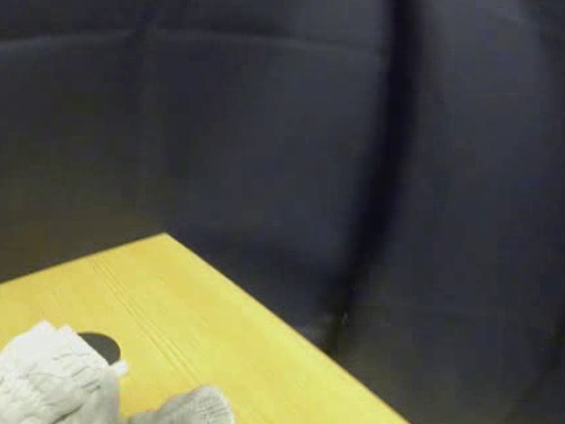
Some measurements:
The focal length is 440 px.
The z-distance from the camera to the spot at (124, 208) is 0.346 m.
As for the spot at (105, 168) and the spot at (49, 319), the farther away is the spot at (105, 168).
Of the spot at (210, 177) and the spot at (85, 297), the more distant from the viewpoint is the spot at (210, 177).
